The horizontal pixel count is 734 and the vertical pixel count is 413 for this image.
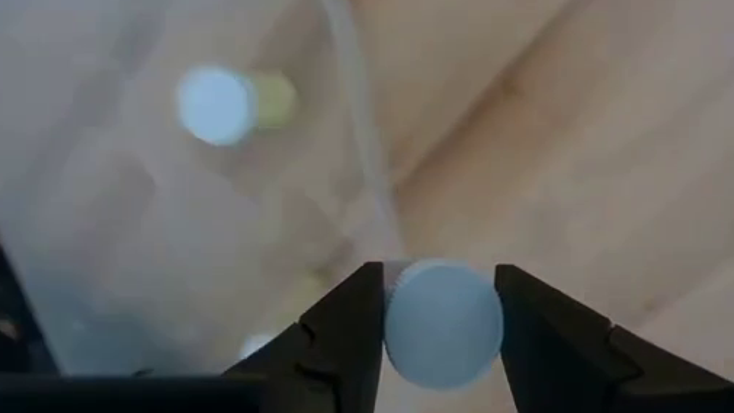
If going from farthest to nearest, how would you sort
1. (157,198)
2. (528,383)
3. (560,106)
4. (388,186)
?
(157,198)
(388,186)
(560,106)
(528,383)

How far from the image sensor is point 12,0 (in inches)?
9.73

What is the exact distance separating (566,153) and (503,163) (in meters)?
0.03

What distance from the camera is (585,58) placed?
20.6 cm

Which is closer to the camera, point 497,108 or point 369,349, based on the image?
point 369,349

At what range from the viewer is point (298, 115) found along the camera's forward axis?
0.24 m

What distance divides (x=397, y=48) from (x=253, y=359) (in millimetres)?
184

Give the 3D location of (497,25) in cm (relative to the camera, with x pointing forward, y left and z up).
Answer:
(20.9, -5.9, 8.2)

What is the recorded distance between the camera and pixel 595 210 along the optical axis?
0.23 meters

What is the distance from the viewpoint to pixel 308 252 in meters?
0.26

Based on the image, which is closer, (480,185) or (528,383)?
(528,383)

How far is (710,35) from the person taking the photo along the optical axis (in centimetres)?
19.4

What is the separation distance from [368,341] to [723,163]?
0.701 feet

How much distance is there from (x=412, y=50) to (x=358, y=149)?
5.4cm

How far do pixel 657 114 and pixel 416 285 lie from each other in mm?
175

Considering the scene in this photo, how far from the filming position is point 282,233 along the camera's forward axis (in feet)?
0.84

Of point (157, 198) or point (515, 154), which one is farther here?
point (157, 198)

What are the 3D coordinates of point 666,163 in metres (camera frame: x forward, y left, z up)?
(0.213, -0.143, 0.020)

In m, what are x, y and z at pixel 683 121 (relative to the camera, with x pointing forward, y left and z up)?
(0.206, -0.147, 0.039)

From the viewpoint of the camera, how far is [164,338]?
0.955ft

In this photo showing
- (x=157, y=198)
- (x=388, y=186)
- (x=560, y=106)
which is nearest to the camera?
(x=560, y=106)

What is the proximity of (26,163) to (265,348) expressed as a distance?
27.3 centimetres

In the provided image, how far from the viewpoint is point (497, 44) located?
21.1 cm
